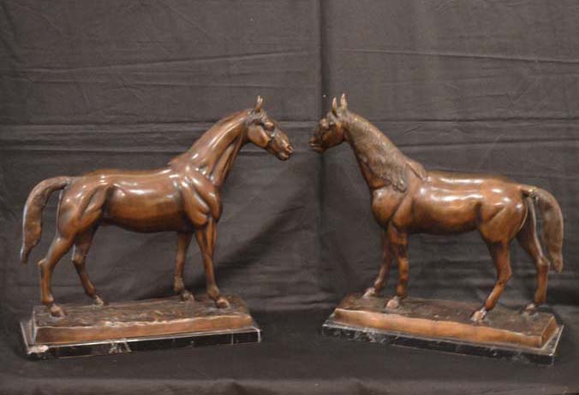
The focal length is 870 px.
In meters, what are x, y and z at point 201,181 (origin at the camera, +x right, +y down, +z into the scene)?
(-0.19, -0.03, 1.85)

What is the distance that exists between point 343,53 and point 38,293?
0.96 m

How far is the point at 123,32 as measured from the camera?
6.81 feet

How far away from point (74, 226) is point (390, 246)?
0.68m

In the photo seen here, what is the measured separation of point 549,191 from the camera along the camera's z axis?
7.15ft

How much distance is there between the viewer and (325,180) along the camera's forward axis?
221 cm

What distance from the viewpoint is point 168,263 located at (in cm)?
219

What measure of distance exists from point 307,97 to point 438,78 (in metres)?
0.33

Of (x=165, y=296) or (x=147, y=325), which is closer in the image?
(x=147, y=325)

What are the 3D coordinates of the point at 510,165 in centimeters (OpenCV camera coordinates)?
(55, -8, 217)

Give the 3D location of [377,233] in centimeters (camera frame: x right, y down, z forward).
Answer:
(22, 9, 223)

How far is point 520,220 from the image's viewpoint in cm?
180

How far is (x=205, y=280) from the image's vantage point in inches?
86.1

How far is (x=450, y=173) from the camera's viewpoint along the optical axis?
188cm

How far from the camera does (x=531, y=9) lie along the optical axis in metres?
2.13

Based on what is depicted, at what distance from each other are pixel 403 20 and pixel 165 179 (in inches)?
28.8

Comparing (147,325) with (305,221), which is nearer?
(147,325)

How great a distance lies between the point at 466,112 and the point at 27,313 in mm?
1174

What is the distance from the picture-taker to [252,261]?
87.4 inches

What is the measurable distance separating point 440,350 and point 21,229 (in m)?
1.05

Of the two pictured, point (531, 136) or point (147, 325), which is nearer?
point (147, 325)
